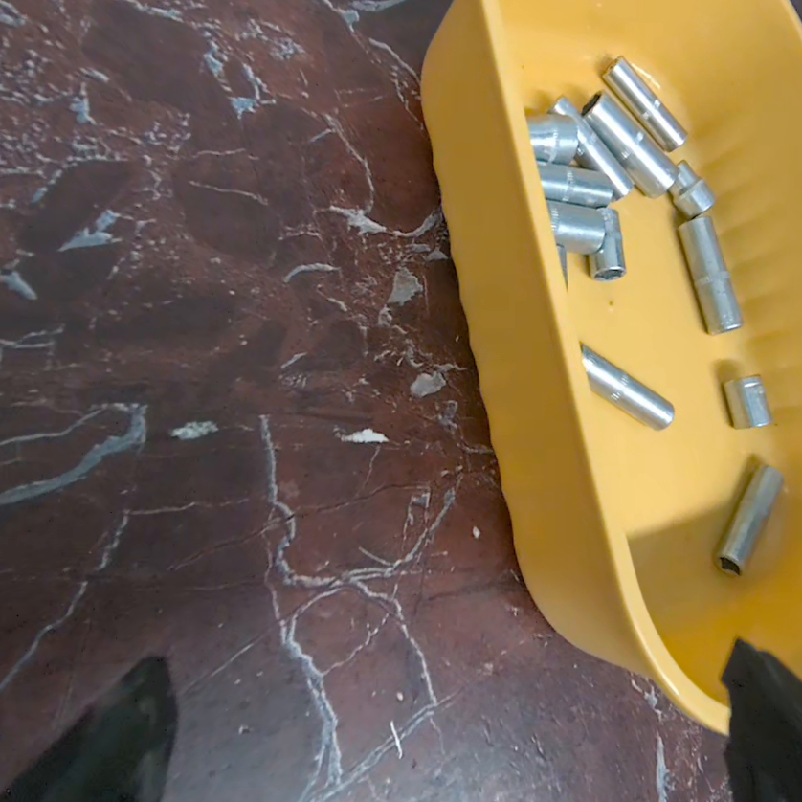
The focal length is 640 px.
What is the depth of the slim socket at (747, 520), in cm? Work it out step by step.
True span: about 4.7 cm
Endpoints: (724, 572), (772, 468)
Span in the image = sqrt((772 - 724)^2 + (572 - 468)^2) = 115 px
Distance = focal length * true span / span in the image = 640 * 4.7 / 115 = 26.2 cm
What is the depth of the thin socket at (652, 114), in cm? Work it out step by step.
True span: about 4.6 cm
Endpoints: (611, 66), (680, 146)
Span in the image = sqrt((680 - 611)^2 + (146 - 66)^2) = 106 px
Distance = focal length * true span / span in the image = 640 * 4.6 / 106 = 27.8 cm
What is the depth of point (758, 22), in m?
0.268
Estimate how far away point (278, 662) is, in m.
0.172
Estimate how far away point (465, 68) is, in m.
0.196
